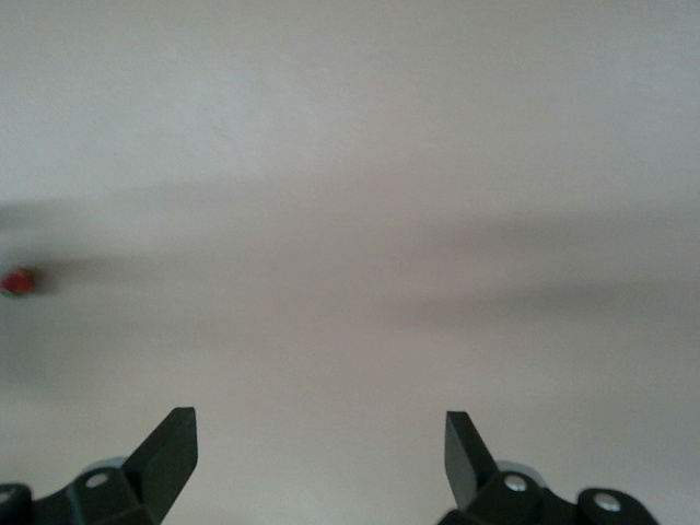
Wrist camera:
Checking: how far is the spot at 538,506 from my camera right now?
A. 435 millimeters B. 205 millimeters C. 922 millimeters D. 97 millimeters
D. 97 millimeters
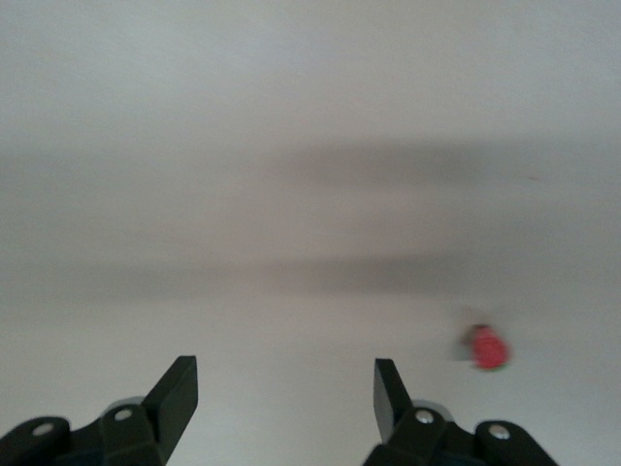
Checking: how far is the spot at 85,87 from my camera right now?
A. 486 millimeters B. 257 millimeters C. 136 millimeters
B. 257 millimeters
